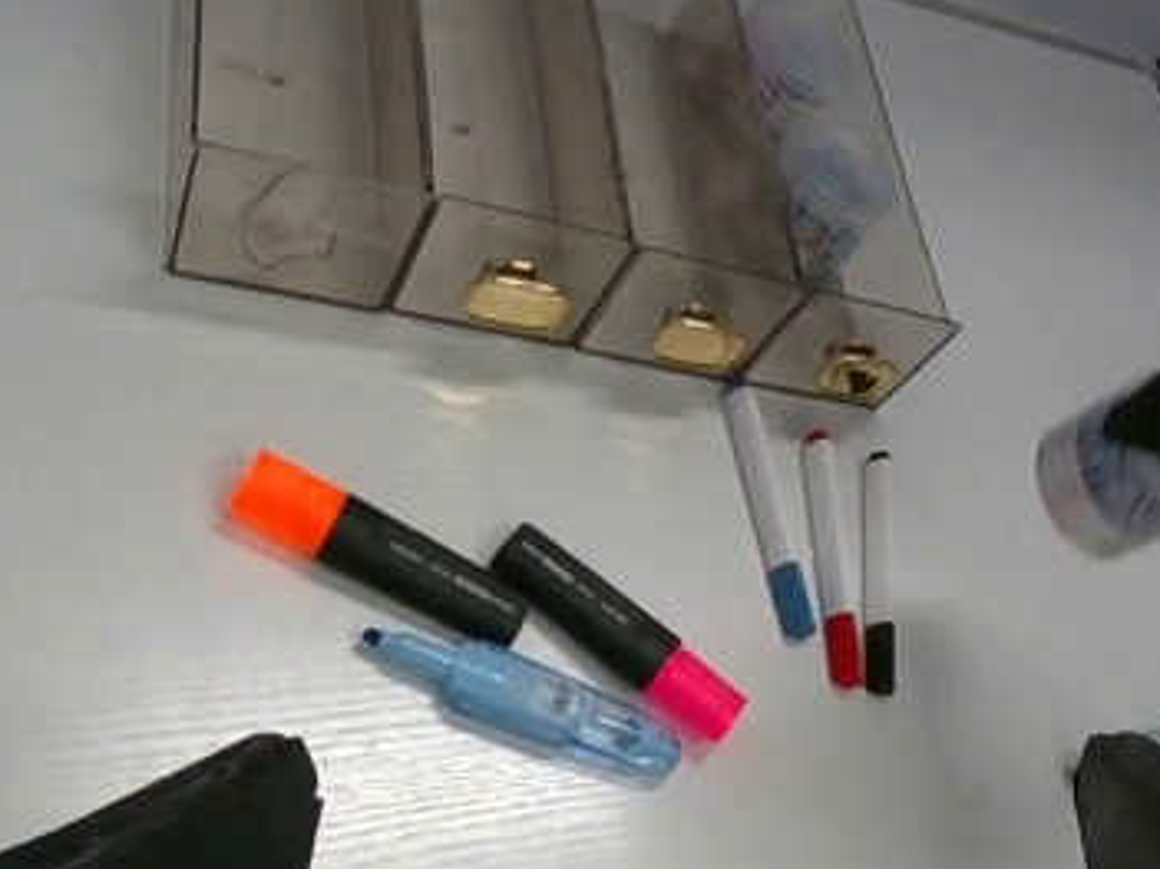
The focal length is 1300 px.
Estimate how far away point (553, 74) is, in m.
0.583
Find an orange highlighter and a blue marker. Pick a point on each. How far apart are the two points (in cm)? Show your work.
Orange highlighter: pixel (282, 500), depth ≈ 42.1 cm
Blue marker: pixel (487, 682), depth ≈ 43.3 cm
Gap across the image ≈ 8.8 cm
Depth gap = 43.3 - 42.1 = 1.2 cm
Distance = √(gap across the image² + depth gap²) = √(8.8² + 1.2²) = 8.9 cm
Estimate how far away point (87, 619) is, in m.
0.387
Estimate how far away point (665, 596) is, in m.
0.503
